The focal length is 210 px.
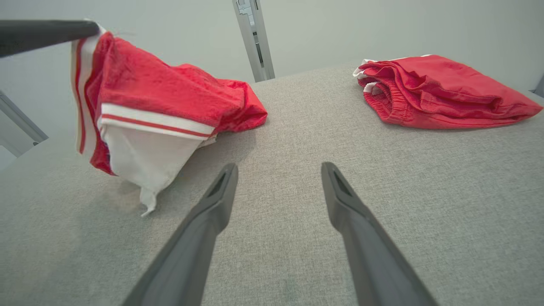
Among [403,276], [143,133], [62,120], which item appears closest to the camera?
[403,276]

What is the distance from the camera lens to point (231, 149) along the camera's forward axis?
28.6 centimetres

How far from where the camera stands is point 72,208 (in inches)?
10.62

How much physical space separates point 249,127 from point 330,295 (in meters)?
0.223

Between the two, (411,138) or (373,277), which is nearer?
(373,277)

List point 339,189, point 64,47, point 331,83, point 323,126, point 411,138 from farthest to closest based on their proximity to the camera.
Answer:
point 64,47 → point 331,83 → point 323,126 → point 411,138 → point 339,189

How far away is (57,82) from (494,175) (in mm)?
1194

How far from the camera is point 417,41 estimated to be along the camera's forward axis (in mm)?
708

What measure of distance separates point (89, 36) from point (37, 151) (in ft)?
1.688

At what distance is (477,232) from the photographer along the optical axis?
164 mm

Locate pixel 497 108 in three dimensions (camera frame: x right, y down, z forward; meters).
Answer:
(0.250, -0.049, 0.220)

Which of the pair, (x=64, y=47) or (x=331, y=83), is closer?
(x=331, y=83)

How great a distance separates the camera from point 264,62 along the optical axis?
2.467ft

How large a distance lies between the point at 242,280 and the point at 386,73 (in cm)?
29.0

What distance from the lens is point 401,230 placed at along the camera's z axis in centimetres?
17.7

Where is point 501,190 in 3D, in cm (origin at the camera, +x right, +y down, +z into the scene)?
(20.9, 3.4, 18.1)

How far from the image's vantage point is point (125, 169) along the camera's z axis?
191 millimetres

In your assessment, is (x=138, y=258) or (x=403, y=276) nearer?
(x=403, y=276)

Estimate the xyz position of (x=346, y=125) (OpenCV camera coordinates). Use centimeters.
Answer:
(9.9, -3.6, 27.7)

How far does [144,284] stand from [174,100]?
0.584ft

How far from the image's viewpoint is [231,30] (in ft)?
2.230

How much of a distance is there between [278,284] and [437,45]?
928 mm

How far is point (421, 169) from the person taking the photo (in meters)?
0.211
